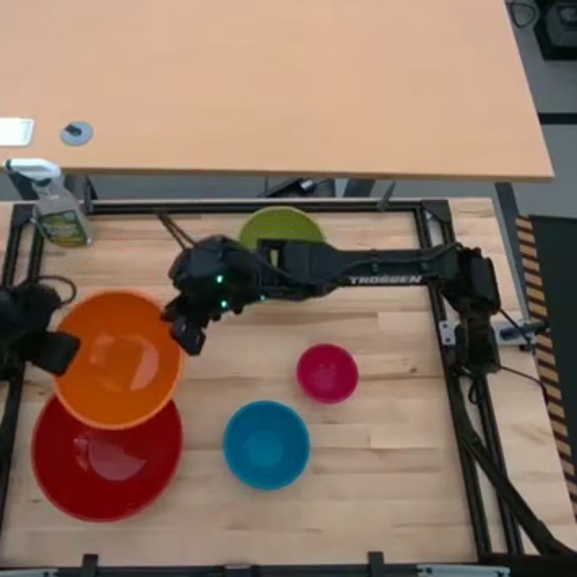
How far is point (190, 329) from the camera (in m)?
0.718
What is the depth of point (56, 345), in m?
0.741
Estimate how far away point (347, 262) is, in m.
0.671
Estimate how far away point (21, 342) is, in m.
0.747
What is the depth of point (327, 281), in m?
0.656
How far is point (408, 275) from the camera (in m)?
0.655
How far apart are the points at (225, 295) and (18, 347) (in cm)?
31.0
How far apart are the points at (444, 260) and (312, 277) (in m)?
0.168
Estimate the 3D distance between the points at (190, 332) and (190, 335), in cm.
0.5
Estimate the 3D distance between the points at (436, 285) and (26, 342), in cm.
57.2
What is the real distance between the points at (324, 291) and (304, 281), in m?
0.033
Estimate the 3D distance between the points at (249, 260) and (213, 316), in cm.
13.8
